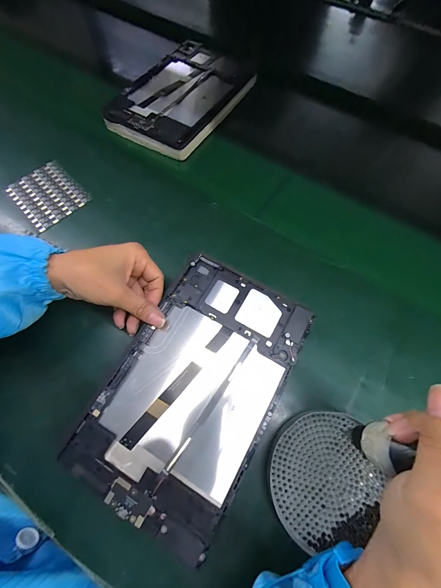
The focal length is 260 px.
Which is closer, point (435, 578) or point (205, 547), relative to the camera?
point (435, 578)

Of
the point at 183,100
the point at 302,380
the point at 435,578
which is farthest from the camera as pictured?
the point at 183,100

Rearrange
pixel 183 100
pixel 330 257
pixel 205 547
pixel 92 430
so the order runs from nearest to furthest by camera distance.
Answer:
1. pixel 205 547
2. pixel 92 430
3. pixel 330 257
4. pixel 183 100

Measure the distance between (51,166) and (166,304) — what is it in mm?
281

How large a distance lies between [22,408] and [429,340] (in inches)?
17.34

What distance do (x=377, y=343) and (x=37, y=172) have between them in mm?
495

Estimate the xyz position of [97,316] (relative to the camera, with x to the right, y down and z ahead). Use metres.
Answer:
(-0.139, 0.025, 0.291)

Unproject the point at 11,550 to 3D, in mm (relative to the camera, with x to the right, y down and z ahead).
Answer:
(-182, 224, 223)

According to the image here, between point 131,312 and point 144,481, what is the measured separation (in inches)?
5.90

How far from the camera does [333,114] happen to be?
812 mm

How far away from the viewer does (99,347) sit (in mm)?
286

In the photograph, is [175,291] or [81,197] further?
[81,197]

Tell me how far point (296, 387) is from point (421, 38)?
928 millimetres

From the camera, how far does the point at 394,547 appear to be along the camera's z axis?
0.140 metres

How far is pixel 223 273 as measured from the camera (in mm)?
290

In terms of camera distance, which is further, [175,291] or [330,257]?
[330,257]

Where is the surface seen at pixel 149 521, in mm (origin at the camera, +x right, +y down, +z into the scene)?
(-58, 188, 211)

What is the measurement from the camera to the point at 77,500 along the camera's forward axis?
8.91 inches

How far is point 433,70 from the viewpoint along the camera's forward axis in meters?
0.684

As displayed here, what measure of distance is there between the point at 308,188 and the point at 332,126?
2.070 feet

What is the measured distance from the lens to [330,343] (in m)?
0.289

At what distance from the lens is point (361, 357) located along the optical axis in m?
0.281

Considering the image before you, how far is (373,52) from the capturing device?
65.0 cm
